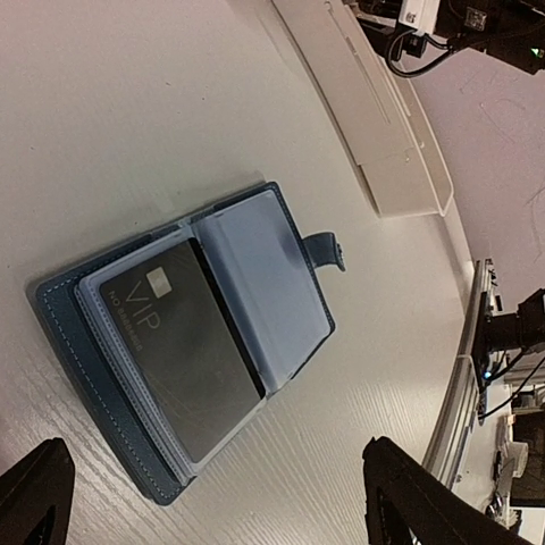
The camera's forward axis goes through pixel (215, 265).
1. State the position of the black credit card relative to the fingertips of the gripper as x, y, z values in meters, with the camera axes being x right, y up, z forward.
(-0.020, 0.036, 0.061)
